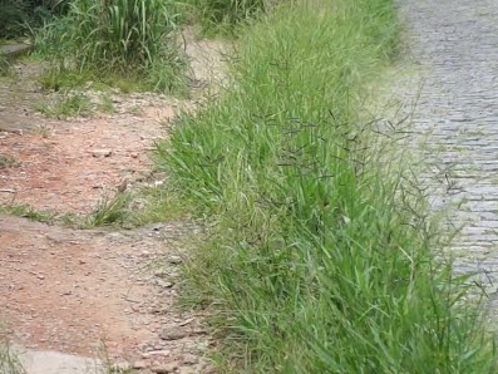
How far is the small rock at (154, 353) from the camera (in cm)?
406.6
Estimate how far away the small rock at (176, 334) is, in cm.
421.5
